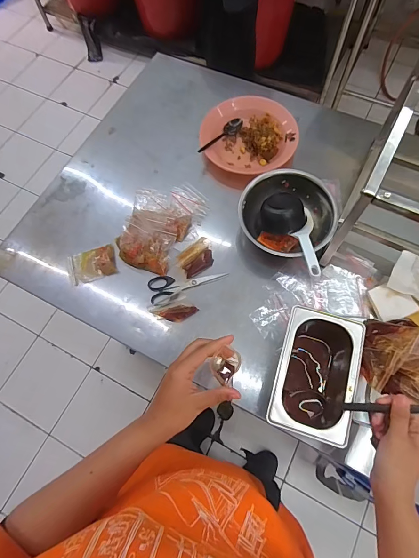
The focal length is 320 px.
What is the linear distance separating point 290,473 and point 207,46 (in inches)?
70.02

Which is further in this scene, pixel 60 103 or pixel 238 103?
pixel 60 103

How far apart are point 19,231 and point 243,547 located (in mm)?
674

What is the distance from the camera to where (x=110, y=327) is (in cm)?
60.0

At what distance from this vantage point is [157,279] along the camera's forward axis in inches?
24.65

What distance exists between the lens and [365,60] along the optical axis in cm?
206.8

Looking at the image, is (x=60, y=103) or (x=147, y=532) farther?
(x=60, y=103)

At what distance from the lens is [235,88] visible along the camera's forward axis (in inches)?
32.46

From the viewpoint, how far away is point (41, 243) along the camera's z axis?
26.20 inches

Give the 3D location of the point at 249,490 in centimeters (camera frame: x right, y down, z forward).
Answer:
(4.5, 24.0, 36.6)

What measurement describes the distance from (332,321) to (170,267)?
0.317 meters

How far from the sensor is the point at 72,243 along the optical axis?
652mm

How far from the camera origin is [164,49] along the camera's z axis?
2.105 m

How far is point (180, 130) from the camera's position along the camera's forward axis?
757mm

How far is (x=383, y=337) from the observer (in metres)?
0.530

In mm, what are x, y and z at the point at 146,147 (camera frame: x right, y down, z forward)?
(-143, -298, 735)

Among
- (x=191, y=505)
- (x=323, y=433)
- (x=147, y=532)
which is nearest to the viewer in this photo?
(x=147, y=532)

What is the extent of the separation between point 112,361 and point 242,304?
996 mm

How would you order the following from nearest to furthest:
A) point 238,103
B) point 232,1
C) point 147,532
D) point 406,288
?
point 147,532
point 406,288
point 238,103
point 232,1

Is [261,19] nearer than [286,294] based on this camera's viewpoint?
No

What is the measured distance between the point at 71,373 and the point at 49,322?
258mm

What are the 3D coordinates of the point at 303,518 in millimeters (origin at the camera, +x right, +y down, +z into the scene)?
(336, 853, 1155)

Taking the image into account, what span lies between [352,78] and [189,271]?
224.1 cm
